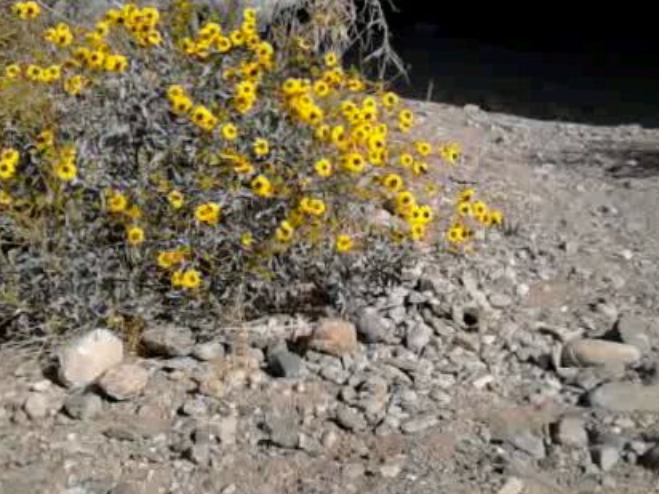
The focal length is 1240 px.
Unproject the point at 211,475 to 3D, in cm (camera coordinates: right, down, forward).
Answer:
(-33, 65, 353)

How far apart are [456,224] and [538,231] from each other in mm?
782

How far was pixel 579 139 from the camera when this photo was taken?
7.51 m

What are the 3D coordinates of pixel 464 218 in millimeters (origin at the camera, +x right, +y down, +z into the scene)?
(576, -123, 5324)

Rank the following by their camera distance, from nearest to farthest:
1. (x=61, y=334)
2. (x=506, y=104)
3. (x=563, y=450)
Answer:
1. (x=563, y=450)
2. (x=61, y=334)
3. (x=506, y=104)

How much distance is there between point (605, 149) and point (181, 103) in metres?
3.70

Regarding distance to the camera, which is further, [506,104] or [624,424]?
[506,104]

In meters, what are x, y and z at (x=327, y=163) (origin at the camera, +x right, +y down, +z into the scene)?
(-0.01, -0.28, 4.16)

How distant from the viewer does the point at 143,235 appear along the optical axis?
13.6 feet

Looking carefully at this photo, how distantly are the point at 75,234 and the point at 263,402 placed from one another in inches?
34.8

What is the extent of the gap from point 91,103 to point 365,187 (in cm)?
103

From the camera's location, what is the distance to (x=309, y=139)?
14.3ft

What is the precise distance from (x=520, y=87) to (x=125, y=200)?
7171mm

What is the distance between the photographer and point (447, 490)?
338 centimetres

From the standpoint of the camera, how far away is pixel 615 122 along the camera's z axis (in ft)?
28.8

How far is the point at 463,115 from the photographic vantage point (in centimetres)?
793

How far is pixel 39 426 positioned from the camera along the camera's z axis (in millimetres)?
3823

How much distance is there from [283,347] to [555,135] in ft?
13.0

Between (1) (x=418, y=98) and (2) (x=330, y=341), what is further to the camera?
(1) (x=418, y=98)

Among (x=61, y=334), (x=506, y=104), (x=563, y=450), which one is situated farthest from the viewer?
(x=506, y=104)

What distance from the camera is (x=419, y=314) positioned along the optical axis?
14.3 feet

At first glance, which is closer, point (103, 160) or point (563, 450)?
point (563, 450)

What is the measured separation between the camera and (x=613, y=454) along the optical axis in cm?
351
